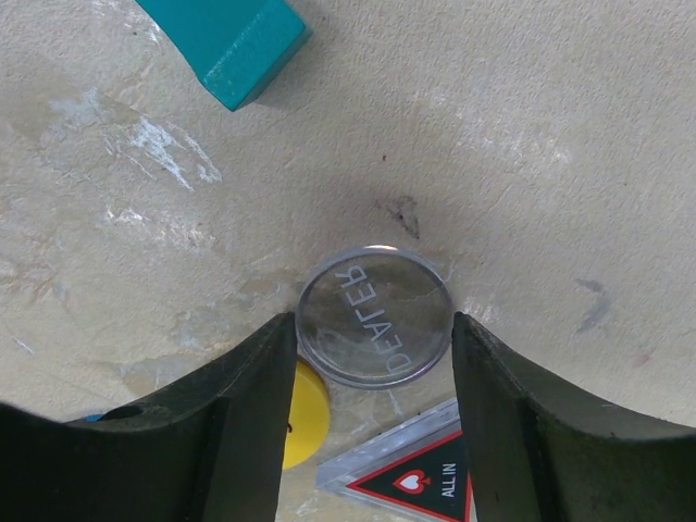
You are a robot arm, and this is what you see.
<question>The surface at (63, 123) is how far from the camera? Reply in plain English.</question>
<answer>Close to 12.9 cm.</answer>
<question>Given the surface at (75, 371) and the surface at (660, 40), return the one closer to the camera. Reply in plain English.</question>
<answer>Looks like the surface at (660, 40).</answer>
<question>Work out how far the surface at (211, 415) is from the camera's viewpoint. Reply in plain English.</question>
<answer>Somewhere near 7.4 cm.</answer>
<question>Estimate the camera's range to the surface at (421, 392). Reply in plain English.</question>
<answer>I'd estimate 16.3 cm.</answer>
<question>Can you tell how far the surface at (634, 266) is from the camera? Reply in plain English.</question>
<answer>Roughly 14.3 cm.</answer>
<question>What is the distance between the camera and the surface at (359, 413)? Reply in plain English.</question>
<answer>16.7 cm from the camera.</answer>
